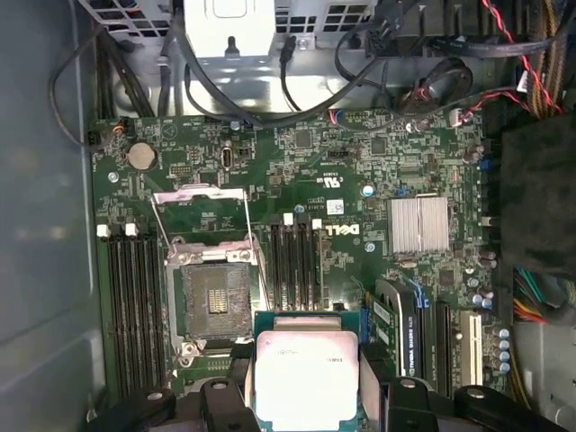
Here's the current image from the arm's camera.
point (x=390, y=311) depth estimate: 22.3 cm.
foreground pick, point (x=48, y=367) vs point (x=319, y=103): Point (x=48, y=367).
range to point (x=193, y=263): 27.5 cm.
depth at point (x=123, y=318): 27.6 cm.
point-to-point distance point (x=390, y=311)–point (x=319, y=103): 17.2 cm.
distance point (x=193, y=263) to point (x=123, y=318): 7.0 cm.
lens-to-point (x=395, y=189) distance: 28.2 cm.
